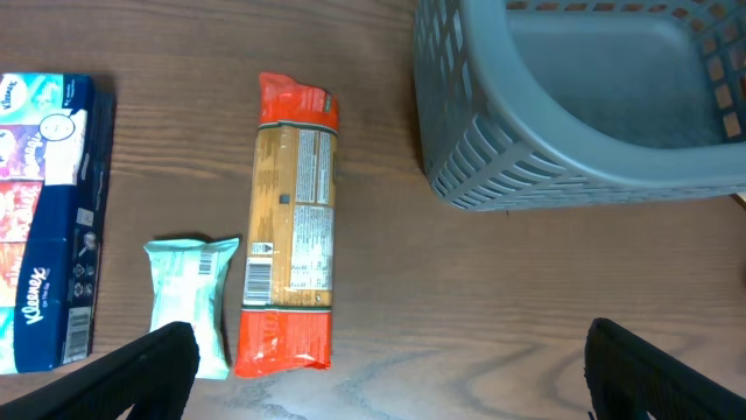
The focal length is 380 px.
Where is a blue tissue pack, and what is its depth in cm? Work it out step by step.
Pixel: (55, 109)
Opposite edges: (57, 74), (57, 365)
Size in pixels = 365 − 74 = 291 px
Physical size ≈ 25.9 cm
Depth = focal length × physical size / size in pixels = 380 × 25.9 / 291 = 33.8 cm
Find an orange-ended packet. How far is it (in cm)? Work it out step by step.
Pixel: (286, 314)
Opposite edges: (282, 369), (306, 87)
Size in pixels = √((306 − 282)² + (369 − 87)²) = 283 px
Physical size ≈ 27.5 cm
Depth = focal length × physical size / size in pixels = 380 × 27.5 / 283 = 36.9 cm
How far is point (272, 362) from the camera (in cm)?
34.4
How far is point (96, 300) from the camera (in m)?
0.361
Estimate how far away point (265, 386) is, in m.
0.362
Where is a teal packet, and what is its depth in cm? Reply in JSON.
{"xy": [190, 261], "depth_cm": 34.6}
